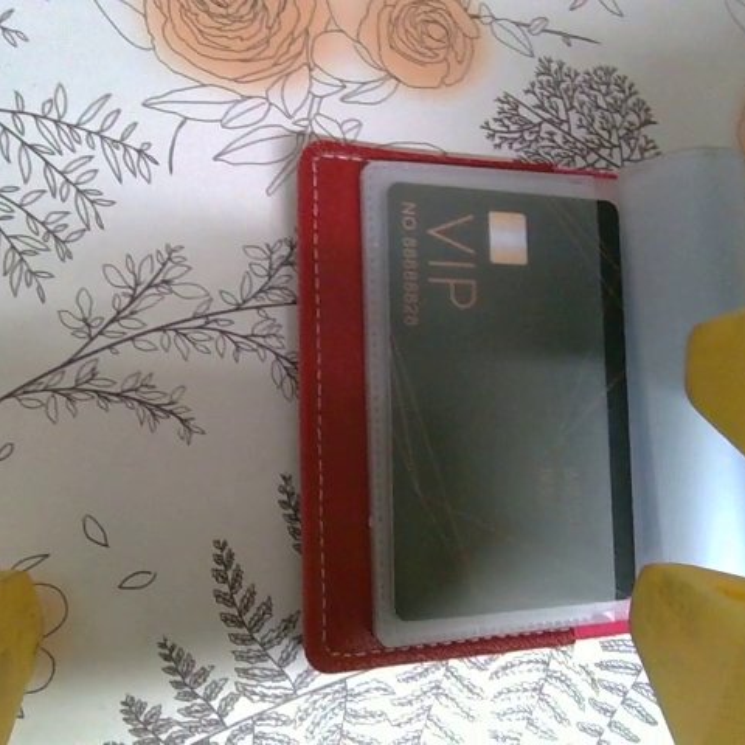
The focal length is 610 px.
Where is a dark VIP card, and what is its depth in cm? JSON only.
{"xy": [512, 495], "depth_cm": 12.2}
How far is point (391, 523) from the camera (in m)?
0.12
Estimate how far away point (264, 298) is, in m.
0.12
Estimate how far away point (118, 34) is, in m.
0.12
